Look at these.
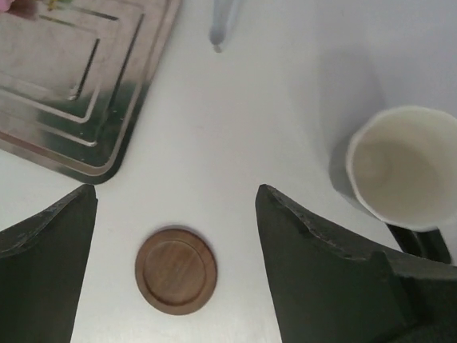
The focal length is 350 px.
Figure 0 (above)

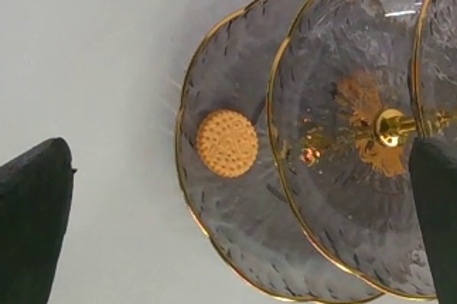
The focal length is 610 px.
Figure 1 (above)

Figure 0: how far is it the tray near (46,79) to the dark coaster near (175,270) ~0.274 m
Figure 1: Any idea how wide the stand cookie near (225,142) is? ~0.046 m
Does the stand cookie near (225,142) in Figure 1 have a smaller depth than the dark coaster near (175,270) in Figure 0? no
